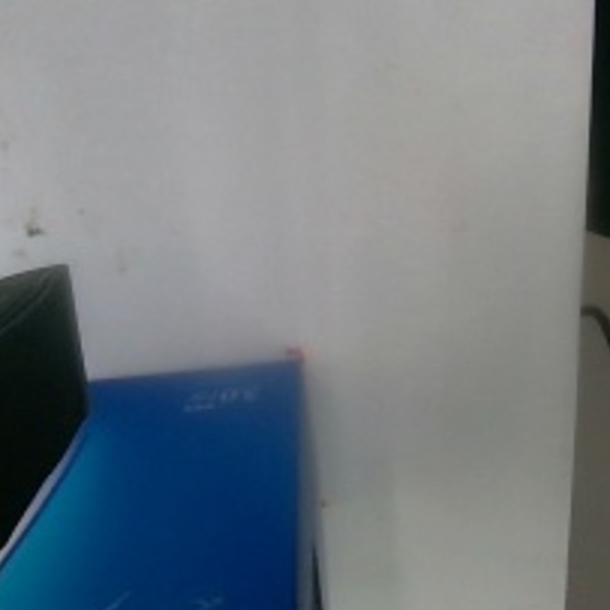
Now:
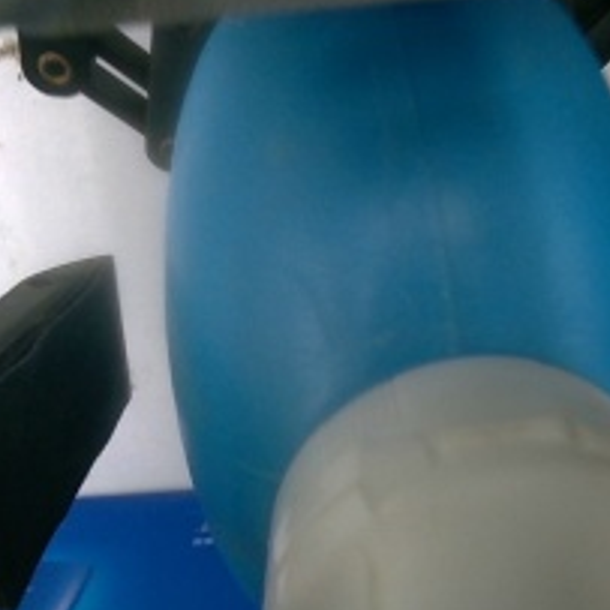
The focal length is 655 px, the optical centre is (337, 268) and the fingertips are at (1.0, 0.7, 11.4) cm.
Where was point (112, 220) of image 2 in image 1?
[102, 103]
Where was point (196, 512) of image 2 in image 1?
[194, 385]
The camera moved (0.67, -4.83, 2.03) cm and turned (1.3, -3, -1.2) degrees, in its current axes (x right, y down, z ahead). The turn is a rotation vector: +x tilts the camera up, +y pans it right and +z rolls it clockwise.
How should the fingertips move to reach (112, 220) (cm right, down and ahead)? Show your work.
In image 1: (102, 103)
Lens distortion: small
Corrected for the turn = (102, 103) rotated by (-1.3, 3, 1.2) degrees = (144, 117)
Shift in y = 117 - 220 = -103 px
Pixels from centre = 117 - 268 = -151 px
Depth = (focal length * move down - pixels from centre * move ahead) / shift = (655 * (-4.83) - (-151) * 2.03) / (-103) = (-3163.65 - (-306.53)) / (-103) = -2857.12 / (-103) = 27.7 cm
Right of the camera = (x - centre x) * depth / focal length = (112 - 337) * 27.7 / 655 = -9.5 cm
Down from the camera = (y - centre y) * depth / focal length = (220 - 268) * 27.7 / 655 = -2.0 cm
Offset = (right, down, depth) - fingertips = (-9.5, -2.0, 27.7) - (1.0, 0.7, 11.4) = (-10.5, -2.7, 16.3) cm
Between the fingers? no
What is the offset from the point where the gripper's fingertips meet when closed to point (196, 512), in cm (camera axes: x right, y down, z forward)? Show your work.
In image 1: (194, 385)
Lens distortion: small
Corrected for the turn = (194, 385) rotated by (-1.3, 3, 1.2) degrees = (226, 396)
Shift in y = 396 - 512 = -116 px
Pixels from centre = 396 - 268 = 128 px
Depth = (focal length * move down - pixels from centre * move ahead) / shift = (655 * (-4.83) - 128 * 2.03) / (-116) = (-3163.65 - 259.84) / (-116) = -3423.49 / (-116) = 29.5 cm
Right of the camera = (x - centre x) * depth / focal length = (196 - 337) * 29.5 / 655 = -6.4 cm
Down from the camera = (y - centre y) * depth / focal length = (512 - 268) * 29.5 / 655 = 11.0 cm
Offset = (right, down, depth) - fingertips = (-6.4, 11.0, 29.5) - (1.0, 0.7, 11.4) = (-7.4, 10.3, 18.1) cm
Between the fingers? no
